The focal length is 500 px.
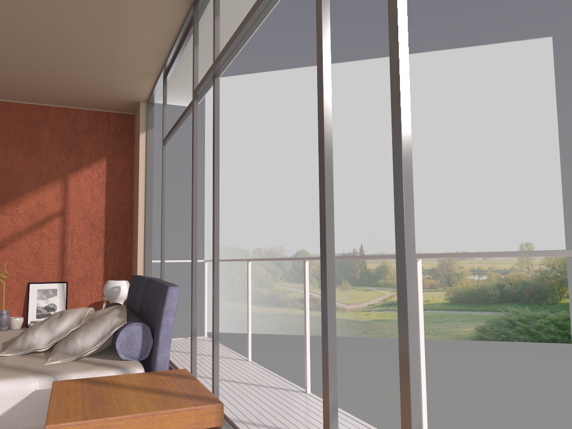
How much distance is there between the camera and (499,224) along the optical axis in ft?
68.3

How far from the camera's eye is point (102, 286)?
6624mm

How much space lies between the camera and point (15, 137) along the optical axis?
6376mm

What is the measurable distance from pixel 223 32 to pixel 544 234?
63.9 ft

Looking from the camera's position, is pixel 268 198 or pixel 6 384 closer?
pixel 6 384

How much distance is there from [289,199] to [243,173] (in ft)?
8.96

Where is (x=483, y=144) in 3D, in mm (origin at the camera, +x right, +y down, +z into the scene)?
(8480, -2986, 21272)

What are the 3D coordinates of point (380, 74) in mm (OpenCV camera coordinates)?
(4335, -6471, 22816)

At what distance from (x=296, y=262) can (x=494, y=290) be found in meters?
8.64

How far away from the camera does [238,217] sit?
79.3 feet

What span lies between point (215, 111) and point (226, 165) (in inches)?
839

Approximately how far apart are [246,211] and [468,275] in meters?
10.5

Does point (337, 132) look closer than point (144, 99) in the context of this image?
No

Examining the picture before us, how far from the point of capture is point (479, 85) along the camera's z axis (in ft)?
70.6

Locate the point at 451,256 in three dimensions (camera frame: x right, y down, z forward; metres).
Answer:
(0.77, 0.19, 2.31)

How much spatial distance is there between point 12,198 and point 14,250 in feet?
2.19

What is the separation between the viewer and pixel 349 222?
22.6 meters

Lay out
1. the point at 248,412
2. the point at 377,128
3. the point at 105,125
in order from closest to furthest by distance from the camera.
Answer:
the point at 248,412 → the point at 105,125 → the point at 377,128

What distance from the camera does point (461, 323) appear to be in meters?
20.9

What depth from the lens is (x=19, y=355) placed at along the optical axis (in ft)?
8.68

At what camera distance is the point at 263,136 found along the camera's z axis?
79.3 ft

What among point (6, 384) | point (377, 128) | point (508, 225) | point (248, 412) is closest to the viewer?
point (6, 384)

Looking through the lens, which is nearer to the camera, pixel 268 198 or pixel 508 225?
pixel 508 225
